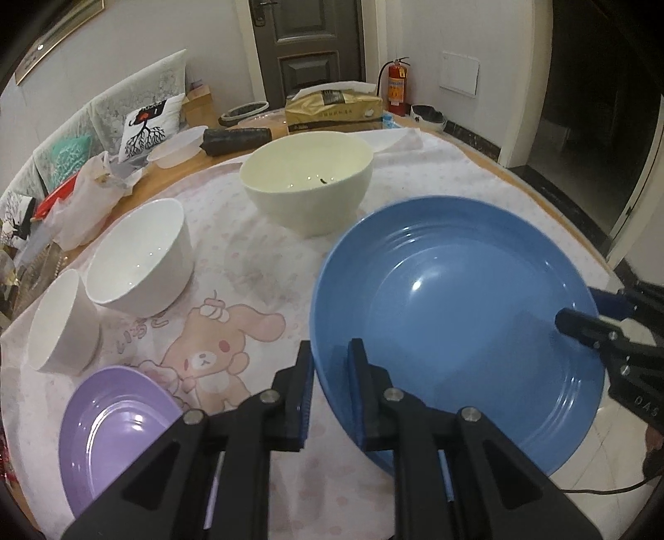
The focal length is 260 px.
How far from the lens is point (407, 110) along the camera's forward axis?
163.0 centimetres

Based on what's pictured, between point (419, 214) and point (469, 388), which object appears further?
point (419, 214)

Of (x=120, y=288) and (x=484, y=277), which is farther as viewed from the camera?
(x=120, y=288)

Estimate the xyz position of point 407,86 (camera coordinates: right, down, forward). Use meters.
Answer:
(0.596, -1.519, 1.489)

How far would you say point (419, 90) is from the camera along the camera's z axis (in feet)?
4.657

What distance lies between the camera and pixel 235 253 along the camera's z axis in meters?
0.226

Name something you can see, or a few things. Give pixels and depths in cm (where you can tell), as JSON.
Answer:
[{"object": "white container", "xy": [179, 152], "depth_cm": 36.7}, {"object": "cream bowl", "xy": [307, 183]}, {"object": "dark roll", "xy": [237, 139], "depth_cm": 35.7}, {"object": "tissue pack", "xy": [334, 110], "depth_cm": 33.0}, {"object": "purple plate", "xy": [108, 432]}, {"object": "large blue plate", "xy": [461, 324], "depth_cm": 14.9}]

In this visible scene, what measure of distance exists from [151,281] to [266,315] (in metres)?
0.091

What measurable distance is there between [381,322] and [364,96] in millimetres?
367

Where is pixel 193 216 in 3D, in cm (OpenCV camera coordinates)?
(-16.9, -7.9, 27.3)

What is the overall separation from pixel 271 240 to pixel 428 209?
142 millimetres

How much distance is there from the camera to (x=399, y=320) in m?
0.151

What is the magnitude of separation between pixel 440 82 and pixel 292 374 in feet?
6.357

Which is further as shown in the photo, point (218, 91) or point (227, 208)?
point (218, 91)

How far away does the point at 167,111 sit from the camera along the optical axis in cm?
89.2

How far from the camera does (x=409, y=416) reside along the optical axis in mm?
66

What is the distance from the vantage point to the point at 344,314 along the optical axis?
142 millimetres

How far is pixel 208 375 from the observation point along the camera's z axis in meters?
0.152
